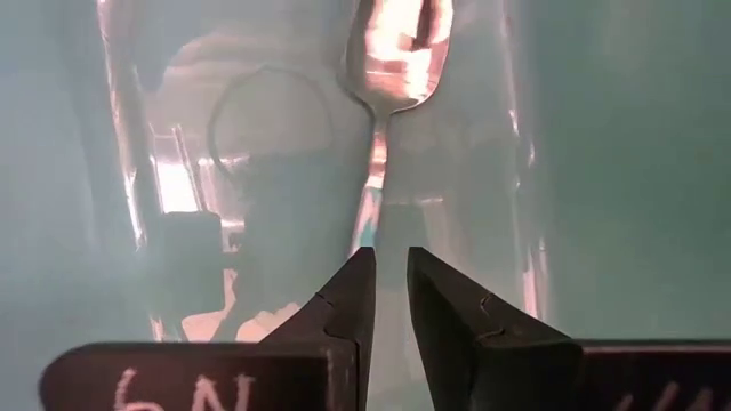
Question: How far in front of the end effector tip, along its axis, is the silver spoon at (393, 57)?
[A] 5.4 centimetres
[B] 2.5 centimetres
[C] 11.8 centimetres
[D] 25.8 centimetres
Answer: A

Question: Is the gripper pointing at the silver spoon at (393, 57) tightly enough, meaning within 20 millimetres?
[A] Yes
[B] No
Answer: B

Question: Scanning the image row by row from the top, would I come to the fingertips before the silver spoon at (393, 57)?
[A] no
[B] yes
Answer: A

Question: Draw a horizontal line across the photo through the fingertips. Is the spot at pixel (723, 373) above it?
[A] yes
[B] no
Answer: B

